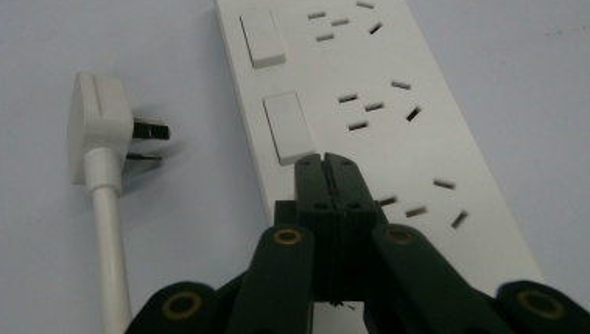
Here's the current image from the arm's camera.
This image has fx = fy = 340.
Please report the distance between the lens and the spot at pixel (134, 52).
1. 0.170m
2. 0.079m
1.
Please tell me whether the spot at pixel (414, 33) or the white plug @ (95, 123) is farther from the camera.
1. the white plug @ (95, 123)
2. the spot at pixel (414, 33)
2.
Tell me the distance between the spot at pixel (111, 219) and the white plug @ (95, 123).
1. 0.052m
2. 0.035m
2.
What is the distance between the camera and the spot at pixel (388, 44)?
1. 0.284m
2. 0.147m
2.
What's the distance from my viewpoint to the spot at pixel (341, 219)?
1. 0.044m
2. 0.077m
2.
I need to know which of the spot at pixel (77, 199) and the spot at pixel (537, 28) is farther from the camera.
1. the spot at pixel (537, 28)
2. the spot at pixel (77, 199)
1.
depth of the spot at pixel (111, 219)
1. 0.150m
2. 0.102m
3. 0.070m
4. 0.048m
2.
